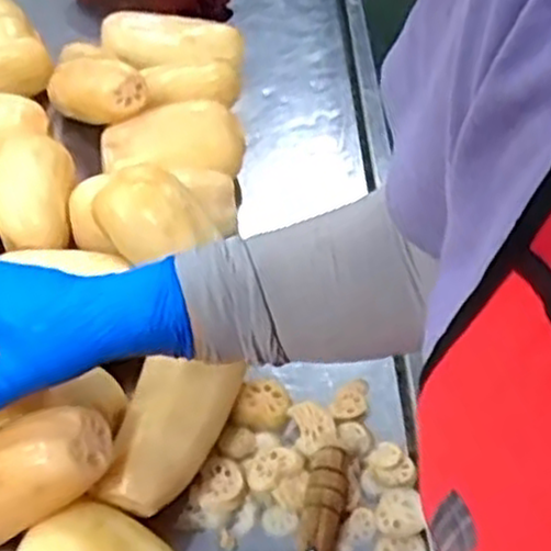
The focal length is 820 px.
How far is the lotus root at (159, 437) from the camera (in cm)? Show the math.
Endpoints: (198, 361), (135, 515)
Physical span ≈ 11.5 cm
Span in the image = √((198 - 135)² + (515 - 361)²) = 166 px
Distance = focal length · physical span / span in the image = 820 · 11.5 / 166 = 56.8 cm
